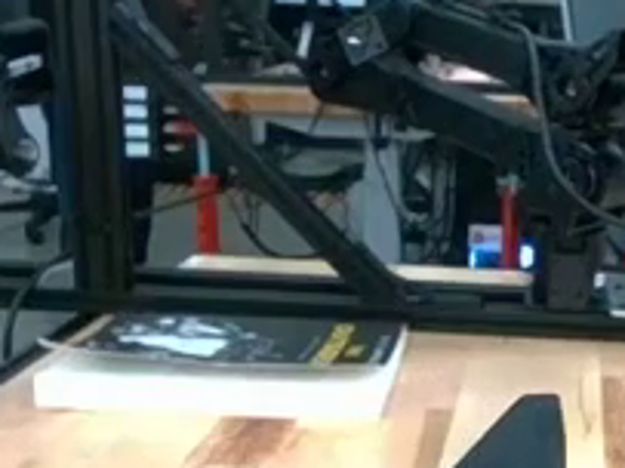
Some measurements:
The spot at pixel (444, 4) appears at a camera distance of 78.0 cm.
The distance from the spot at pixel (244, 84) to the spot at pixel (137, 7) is 150.8 cm.
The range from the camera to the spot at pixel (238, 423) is 60.8 cm.
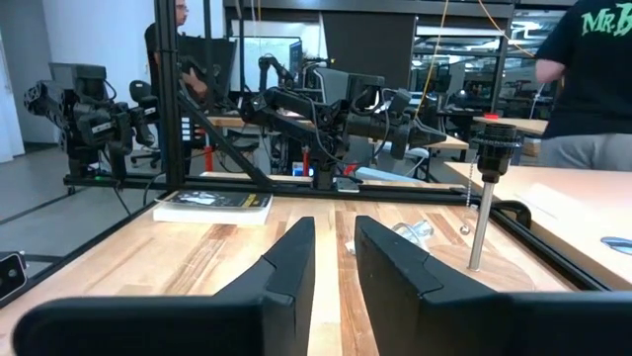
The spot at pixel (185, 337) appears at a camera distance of 3.4 cm.
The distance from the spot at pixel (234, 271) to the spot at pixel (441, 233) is 37.6 cm.
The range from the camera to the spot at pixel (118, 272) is 43.0 cm.
